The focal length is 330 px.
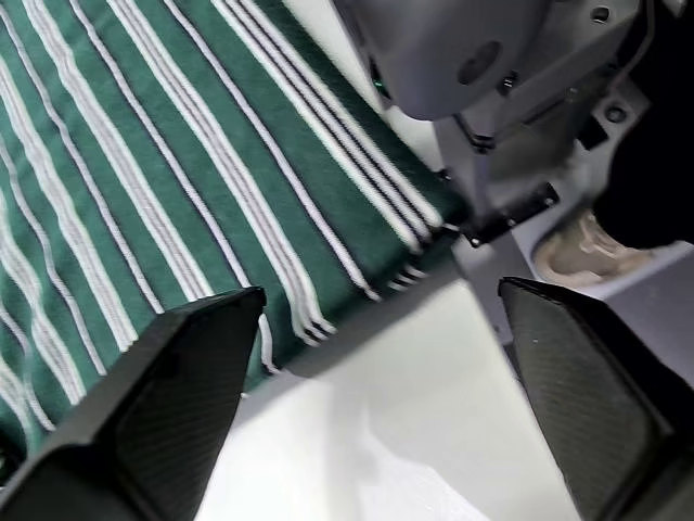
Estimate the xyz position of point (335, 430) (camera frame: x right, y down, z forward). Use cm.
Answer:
(-0.8, 5.7, 12.4)

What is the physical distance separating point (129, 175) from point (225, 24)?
75 millimetres

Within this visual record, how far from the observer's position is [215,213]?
0.411 ft

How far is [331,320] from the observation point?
11.0cm

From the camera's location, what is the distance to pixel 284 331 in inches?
4.44

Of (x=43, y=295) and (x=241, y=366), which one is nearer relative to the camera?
(x=241, y=366)

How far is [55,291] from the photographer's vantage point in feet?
0.46

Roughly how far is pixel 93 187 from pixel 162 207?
0.04 m

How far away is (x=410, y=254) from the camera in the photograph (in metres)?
0.10

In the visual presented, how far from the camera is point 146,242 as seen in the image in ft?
0.43

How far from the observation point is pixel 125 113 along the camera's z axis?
0.15 meters

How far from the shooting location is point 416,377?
0.12m

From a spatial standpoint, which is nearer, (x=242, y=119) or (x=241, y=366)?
(x=241, y=366)

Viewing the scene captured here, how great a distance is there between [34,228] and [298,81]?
0.14m

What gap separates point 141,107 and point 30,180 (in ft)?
0.23

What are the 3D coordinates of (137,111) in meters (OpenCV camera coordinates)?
(-0.097, -0.074, 0.145)

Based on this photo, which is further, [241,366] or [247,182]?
[247,182]

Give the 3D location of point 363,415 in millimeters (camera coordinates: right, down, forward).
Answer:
(3, 50, 121)

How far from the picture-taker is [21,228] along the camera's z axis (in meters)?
0.15

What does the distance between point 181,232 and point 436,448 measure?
0.405ft
